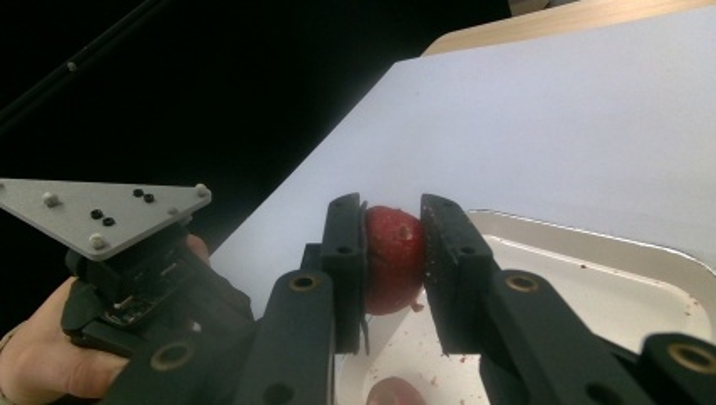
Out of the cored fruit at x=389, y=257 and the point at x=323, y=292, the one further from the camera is the cored fruit at x=389, y=257.
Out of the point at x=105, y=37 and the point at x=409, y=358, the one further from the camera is the point at x=105, y=37.
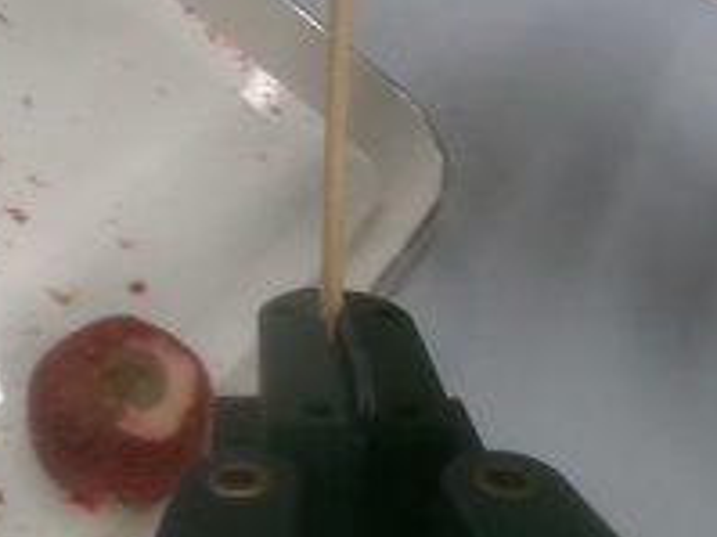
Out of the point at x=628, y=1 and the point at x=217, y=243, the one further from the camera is the point at x=628, y=1.
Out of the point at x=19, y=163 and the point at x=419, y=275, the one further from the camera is the point at x=419, y=275.
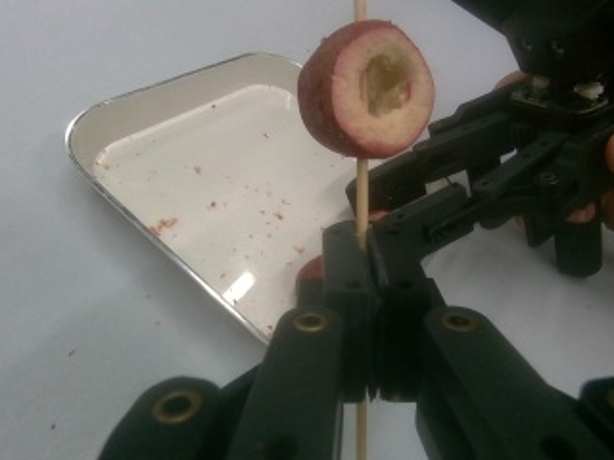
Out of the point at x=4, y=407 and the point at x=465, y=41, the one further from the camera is the point at x=465, y=41.
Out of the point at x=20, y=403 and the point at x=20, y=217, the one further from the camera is the point at x=20, y=217.
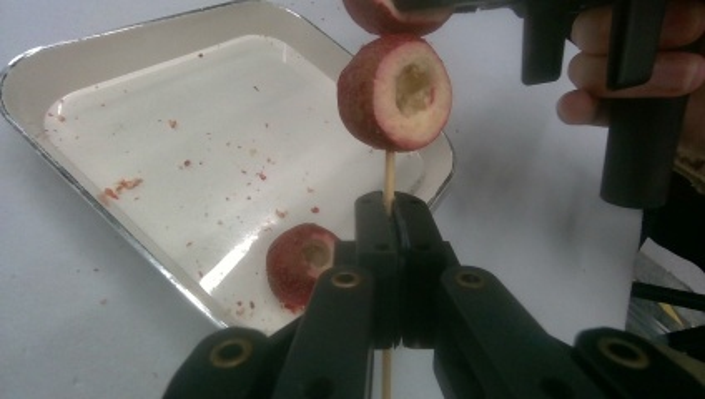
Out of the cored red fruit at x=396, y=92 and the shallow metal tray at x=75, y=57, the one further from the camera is the shallow metal tray.
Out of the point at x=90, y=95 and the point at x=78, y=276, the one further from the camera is the point at x=90, y=95.
